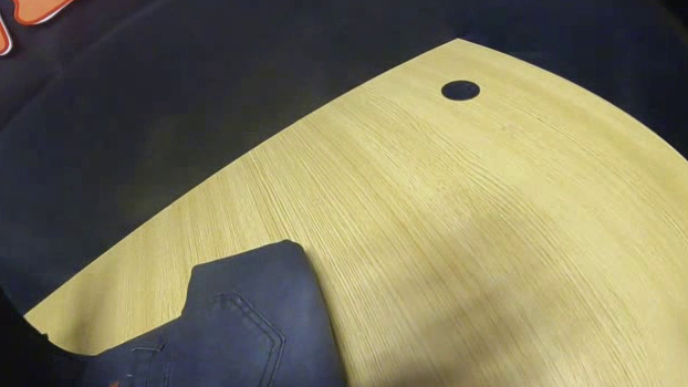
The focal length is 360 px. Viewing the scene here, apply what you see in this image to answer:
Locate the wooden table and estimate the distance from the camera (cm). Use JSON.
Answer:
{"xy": [455, 269], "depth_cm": 28.5}

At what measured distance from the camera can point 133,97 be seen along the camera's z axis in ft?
1.331

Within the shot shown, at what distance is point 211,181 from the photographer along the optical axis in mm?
541

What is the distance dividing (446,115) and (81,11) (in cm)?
46.6

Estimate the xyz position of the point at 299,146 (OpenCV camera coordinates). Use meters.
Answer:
(-0.061, -0.077, 0.507)

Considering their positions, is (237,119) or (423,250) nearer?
(423,250)

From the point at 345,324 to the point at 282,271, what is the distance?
0.075 metres

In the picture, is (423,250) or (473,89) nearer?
(423,250)

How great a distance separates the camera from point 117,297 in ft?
1.434

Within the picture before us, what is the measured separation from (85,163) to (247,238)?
0.295 meters

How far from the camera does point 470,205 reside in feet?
1.072

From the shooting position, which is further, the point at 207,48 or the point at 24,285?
the point at 24,285

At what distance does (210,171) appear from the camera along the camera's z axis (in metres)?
0.541

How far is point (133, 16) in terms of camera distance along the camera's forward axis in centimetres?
33.3

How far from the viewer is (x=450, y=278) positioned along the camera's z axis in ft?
0.924

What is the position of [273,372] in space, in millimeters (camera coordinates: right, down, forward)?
(-45, 148, 227)

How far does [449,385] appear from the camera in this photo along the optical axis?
0.214 meters

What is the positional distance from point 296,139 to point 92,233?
0.428 meters
